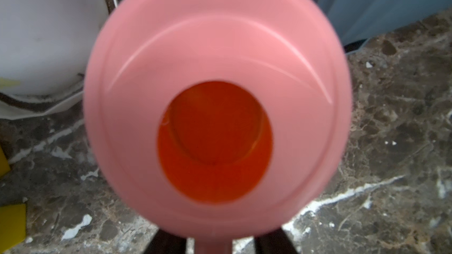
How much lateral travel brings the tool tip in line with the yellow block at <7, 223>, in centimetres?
left by 17.9 centimetres
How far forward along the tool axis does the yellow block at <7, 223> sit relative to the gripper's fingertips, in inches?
1.2 inches
